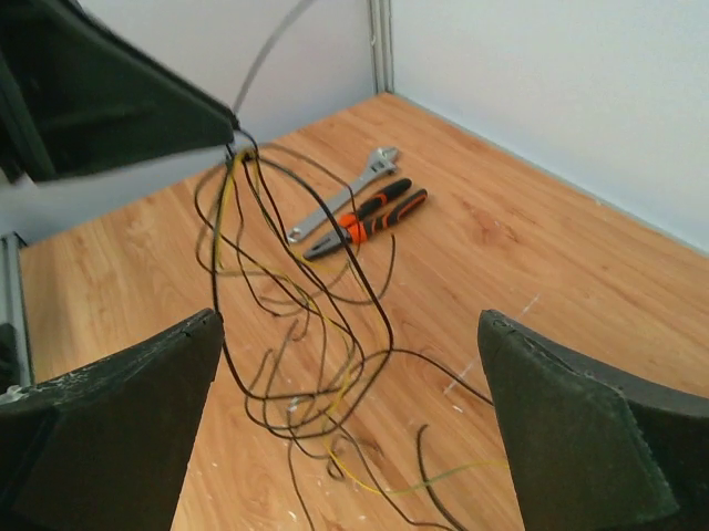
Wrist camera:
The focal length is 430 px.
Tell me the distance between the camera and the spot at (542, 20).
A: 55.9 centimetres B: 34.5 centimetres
A
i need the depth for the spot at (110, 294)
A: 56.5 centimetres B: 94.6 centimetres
A
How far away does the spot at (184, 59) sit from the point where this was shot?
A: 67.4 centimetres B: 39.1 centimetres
A
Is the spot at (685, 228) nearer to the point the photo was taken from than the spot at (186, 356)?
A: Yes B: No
B
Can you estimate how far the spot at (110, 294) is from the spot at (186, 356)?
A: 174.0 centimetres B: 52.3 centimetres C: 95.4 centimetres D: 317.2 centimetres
B
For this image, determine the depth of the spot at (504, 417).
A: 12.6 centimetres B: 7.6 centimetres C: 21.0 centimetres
A
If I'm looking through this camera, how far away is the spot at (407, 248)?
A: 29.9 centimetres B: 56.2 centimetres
B
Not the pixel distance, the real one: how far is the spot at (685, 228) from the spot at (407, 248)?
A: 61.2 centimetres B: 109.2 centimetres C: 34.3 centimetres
C
